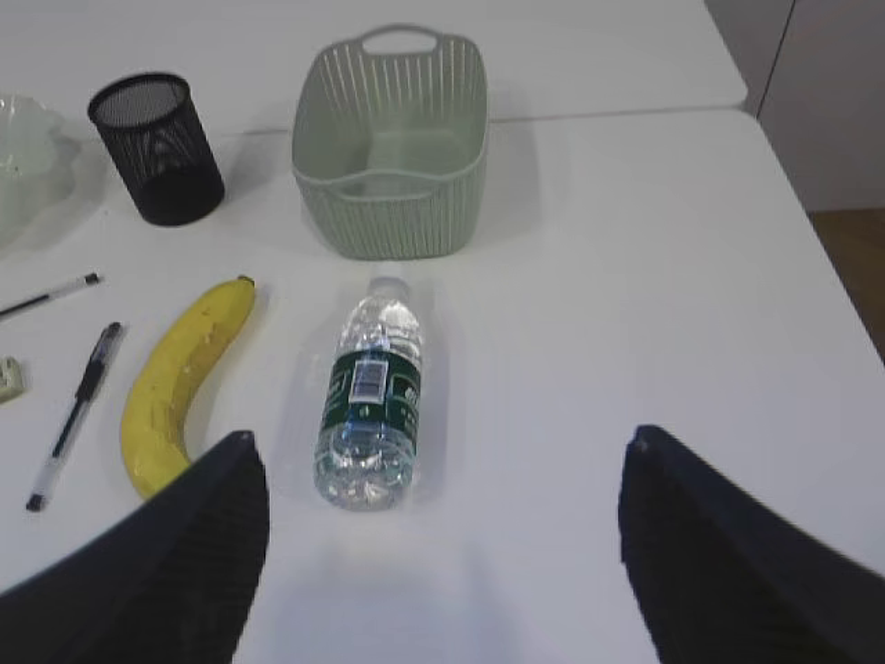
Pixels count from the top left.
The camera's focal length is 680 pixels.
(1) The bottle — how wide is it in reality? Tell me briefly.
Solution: 5.7 cm
